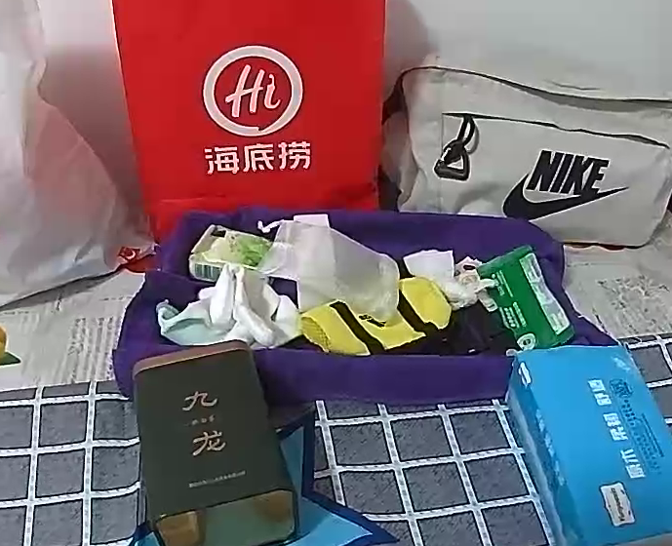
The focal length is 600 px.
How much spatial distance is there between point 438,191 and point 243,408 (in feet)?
1.065

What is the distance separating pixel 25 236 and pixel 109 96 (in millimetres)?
216

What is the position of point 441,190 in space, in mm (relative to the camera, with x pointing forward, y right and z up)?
(577, 101, 82)

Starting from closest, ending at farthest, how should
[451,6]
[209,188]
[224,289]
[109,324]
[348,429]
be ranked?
[348,429] → [224,289] → [109,324] → [209,188] → [451,6]

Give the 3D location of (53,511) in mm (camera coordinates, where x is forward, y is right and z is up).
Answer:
(337, -188, -147)

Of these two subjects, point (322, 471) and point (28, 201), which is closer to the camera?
point (322, 471)

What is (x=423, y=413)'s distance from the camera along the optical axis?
414mm

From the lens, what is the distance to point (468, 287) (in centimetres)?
50.0

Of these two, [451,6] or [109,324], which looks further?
[451,6]

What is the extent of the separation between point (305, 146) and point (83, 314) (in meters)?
0.249

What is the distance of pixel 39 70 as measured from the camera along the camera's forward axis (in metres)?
0.435

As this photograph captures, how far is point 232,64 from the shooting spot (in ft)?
1.609

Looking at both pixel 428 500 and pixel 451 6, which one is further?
pixel 451 6

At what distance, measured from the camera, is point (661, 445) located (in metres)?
0.318

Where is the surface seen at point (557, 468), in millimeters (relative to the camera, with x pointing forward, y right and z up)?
(322, 131, -112)

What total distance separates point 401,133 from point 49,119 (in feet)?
1.099

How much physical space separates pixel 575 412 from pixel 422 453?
10.7 cm

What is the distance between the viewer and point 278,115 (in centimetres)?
52.1

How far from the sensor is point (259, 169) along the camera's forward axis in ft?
1.804

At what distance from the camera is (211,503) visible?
0.286 meters

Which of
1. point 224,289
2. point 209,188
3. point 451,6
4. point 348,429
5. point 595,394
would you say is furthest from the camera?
point 451,6

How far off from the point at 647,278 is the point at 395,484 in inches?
15.05

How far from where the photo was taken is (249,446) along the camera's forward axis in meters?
0.316
